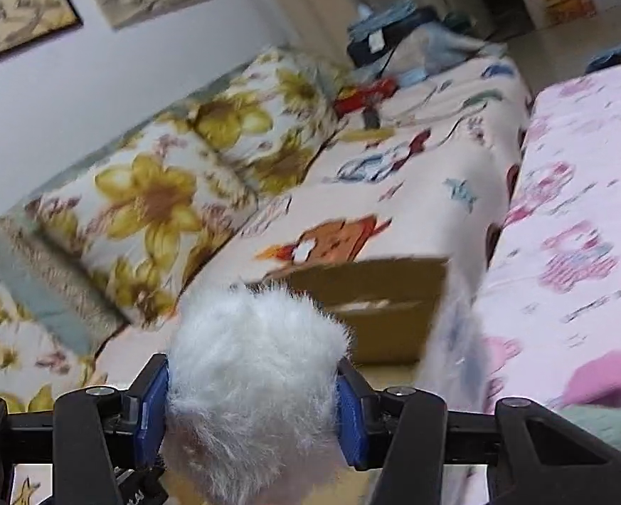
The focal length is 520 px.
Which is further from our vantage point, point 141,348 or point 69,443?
point 141,348

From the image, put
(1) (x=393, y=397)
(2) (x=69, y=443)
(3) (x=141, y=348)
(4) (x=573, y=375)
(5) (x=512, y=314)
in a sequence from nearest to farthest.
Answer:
(2) (x=69, y=443)
(1) (x=393, y=397)
(4) (x=573, y=375)
(5) (x=512, y=314)
(3) (x=141, y=348)

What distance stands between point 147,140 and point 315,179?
17.19 inches

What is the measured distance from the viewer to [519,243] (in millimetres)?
499

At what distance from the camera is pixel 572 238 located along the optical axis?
0.46 meters

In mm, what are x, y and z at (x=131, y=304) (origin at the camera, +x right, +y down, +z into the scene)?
(-384, 113, 1092)

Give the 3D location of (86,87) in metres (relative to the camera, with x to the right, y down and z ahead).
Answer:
(-0.654, -0.491, 1.412)

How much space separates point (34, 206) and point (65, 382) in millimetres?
412

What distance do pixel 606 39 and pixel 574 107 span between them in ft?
8.21

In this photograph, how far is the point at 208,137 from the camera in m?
1.43

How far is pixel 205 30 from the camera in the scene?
182.7 cm

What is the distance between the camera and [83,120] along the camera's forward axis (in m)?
1.39

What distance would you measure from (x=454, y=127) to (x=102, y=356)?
940 mm

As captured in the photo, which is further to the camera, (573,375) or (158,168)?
(158,168)

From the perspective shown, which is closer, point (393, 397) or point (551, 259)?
point (393, 397)

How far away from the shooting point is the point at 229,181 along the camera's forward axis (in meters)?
1.38

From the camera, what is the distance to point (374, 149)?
134.1 cm

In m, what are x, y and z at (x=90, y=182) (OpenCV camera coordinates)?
(-0.484, -0.155, 1.093)

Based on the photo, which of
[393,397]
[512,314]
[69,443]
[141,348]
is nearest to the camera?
[69,443]

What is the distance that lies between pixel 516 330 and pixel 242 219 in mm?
1002

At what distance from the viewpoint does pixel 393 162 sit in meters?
1.19

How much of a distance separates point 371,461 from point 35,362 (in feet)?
3.16

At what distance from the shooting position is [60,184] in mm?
1082
